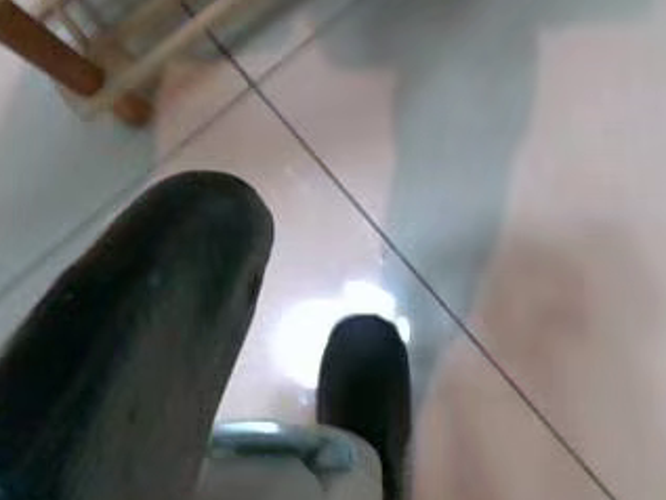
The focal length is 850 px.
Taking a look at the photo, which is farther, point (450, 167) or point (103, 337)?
point (450, 167)

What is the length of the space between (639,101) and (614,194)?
77 mm

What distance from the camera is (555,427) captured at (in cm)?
62.4

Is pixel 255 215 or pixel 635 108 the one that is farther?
pixel 635 108

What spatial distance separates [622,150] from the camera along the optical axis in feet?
2.05

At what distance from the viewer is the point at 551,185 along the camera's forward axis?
0.63 m

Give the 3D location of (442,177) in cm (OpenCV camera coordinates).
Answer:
(8.5, -5.6, 64.2)

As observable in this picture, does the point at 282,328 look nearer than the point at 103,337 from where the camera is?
No

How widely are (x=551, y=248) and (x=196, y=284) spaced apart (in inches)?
22.59

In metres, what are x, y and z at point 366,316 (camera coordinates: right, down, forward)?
(0.026, 0.050, 0.648)

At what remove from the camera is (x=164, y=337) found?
76 mm

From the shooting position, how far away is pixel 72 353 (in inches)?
2.66

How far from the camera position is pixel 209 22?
590 mm

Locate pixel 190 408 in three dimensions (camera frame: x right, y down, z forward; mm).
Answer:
(-13, 15, 82)

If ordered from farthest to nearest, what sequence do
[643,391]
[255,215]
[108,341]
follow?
1. [643,391]
2. [255,215]
3. [108,341]

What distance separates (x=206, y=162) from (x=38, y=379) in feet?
2.01

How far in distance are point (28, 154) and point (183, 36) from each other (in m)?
0.17

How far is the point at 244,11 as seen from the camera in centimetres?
66.3

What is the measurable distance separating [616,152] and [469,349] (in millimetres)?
191

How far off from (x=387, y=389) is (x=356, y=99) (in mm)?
224

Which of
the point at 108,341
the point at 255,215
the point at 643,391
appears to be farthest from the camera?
the point at 643,391

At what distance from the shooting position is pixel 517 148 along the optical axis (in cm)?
63.5

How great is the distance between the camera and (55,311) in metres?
0.07
